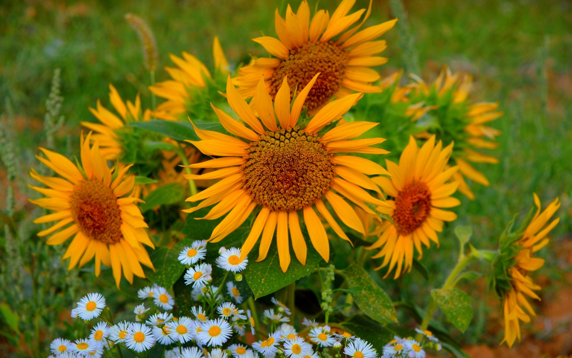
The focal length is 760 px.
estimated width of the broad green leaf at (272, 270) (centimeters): 5.7
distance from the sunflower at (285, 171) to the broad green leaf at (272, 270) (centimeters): 7.3
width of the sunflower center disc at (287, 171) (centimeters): 6.3
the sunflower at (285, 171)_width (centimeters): 13.8
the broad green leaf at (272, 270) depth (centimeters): 55.1
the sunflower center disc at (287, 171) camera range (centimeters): 54.4
